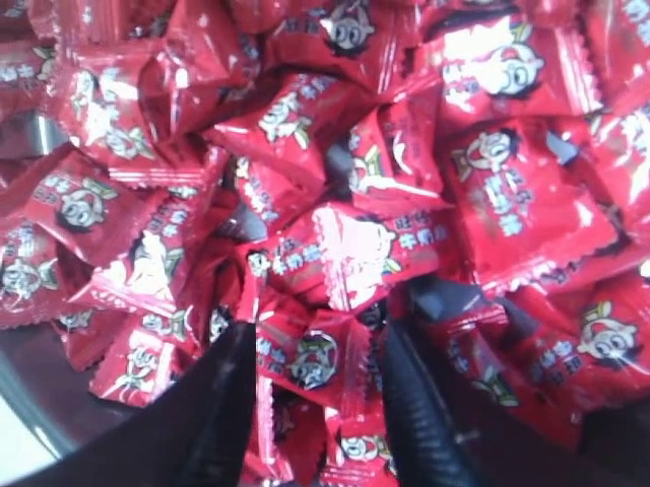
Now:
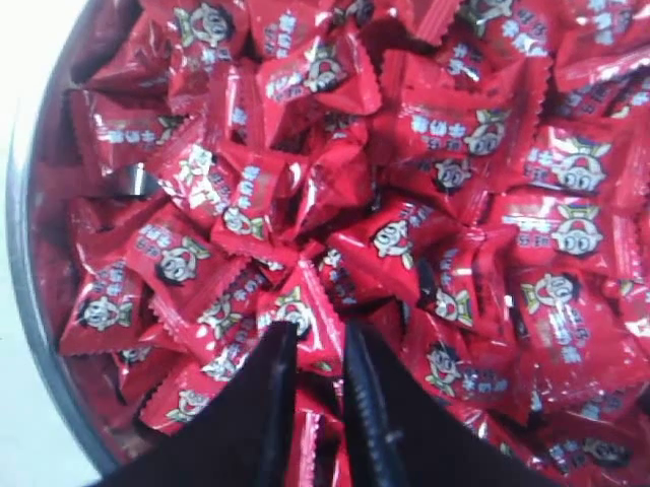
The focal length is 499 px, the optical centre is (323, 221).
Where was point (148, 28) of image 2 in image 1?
out of view
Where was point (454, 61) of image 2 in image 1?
out of view
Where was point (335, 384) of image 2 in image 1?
hidden
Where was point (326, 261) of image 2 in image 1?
[238, 173]
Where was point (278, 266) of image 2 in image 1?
[190, 190]
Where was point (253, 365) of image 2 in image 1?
on the gripper
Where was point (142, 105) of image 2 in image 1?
[16, 38]
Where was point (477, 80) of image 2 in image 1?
out of view
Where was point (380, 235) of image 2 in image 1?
[266, 115]
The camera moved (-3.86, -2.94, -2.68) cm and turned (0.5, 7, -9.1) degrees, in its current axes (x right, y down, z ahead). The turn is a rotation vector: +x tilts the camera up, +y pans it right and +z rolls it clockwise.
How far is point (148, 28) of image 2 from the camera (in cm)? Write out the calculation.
In image 1: out of view, so can't triangulate
Depth by eye ≈ 15.1 cm
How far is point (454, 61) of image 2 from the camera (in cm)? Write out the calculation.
In image 1: out of view, so can't triangulate
Depth by eye ≈ 13.7 cm
